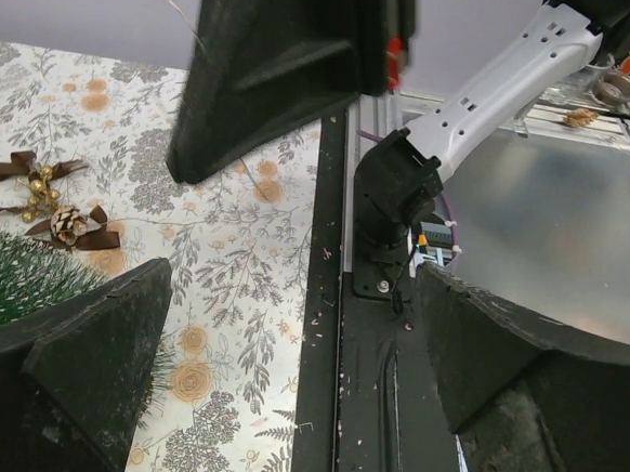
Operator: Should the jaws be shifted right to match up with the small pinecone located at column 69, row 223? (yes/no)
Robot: No.
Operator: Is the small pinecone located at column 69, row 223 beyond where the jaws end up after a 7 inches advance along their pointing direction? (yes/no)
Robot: Yes.
